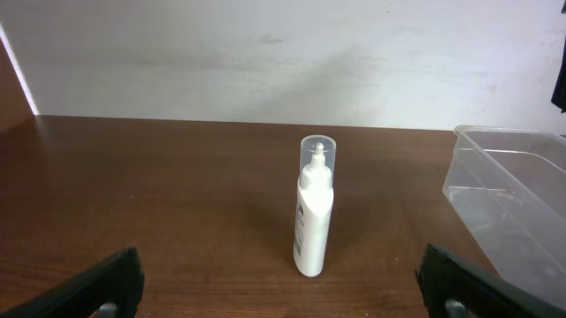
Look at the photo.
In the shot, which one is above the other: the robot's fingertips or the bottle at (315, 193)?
In the shot, the bottle at (315, 193) is above the robot's fingertips.

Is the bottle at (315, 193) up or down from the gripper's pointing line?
Go down.

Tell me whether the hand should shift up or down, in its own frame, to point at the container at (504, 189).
It's down in the gripper's frame.

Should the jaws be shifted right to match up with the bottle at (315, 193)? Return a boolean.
true

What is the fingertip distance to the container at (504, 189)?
Estimated at 0.298 m.

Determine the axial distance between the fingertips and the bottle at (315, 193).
0.137 m forward.

